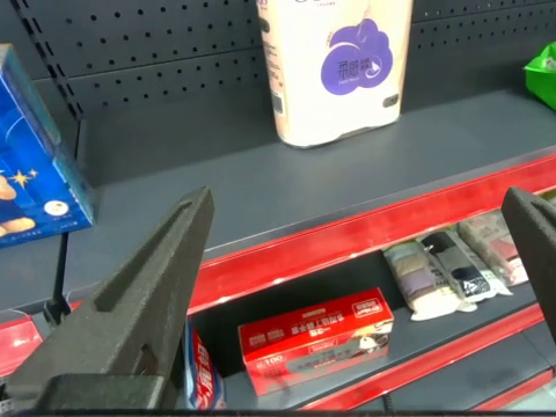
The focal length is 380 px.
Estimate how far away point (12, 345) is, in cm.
28.8
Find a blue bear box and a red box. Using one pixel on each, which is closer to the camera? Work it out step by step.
Blue bear box: pixel (24, 190), depth ≈ 30.3 cm
Red box: pixel (305, 343), depth ≈ 57.9 cm
Depths: 30.3 < 57.9
Closer: blue bear box
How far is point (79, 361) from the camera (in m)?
0.066
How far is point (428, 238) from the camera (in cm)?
80.2
